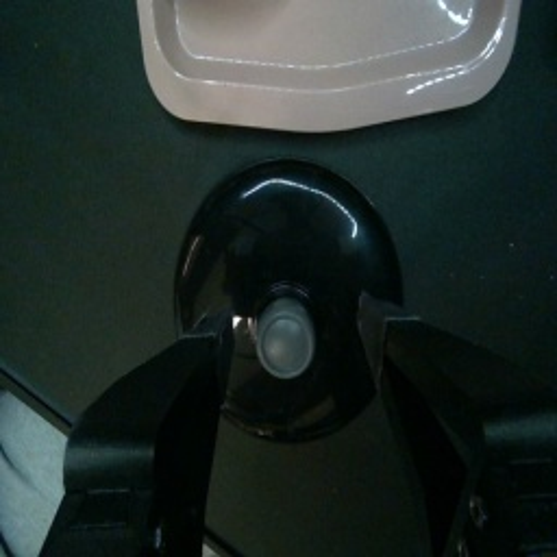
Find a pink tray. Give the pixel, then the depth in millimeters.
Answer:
[327,66], 153 millimeters

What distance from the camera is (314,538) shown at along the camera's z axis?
21.5 cm

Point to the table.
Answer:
[88, 218]

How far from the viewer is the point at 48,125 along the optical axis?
0.564 feet

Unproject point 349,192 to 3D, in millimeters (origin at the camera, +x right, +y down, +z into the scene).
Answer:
(33, -30, 161)

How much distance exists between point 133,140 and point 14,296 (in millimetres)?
101

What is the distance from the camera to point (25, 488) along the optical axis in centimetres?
37.7

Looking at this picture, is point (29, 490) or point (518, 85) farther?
point (29, 490)

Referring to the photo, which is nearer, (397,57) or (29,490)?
(397,57)

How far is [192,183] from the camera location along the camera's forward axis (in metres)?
0.173

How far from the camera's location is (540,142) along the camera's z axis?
0.160 metres

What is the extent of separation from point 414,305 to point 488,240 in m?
0.043

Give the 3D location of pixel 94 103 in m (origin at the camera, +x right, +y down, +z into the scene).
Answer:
(-0.092, -0.065, 0.168)

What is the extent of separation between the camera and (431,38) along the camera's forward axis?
14.9 cm

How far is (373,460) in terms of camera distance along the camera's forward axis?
20.1 cm

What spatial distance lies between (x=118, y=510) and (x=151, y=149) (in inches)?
5.38

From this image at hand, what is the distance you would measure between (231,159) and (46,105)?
9.6 centimetres

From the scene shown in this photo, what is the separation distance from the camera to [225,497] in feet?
0.698

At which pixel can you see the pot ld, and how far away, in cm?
(283, 294), 16.2 cm

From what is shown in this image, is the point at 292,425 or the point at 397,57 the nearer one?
the point at 397,57
